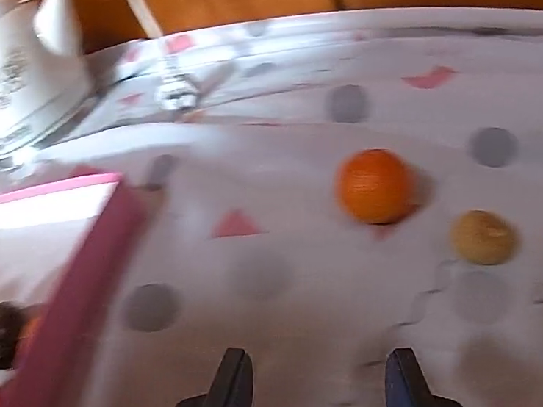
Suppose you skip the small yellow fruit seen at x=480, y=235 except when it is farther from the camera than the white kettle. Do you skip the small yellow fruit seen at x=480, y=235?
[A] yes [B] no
[A]
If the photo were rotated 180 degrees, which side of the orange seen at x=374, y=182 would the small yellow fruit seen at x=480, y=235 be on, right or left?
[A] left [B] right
[A]
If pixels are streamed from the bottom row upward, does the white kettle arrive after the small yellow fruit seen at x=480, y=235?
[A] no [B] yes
[B]
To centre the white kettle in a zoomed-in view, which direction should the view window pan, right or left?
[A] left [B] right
[A]
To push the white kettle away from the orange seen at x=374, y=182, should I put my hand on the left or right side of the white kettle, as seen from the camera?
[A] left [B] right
[B]
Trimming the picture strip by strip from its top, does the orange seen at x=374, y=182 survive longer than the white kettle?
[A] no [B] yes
[B]
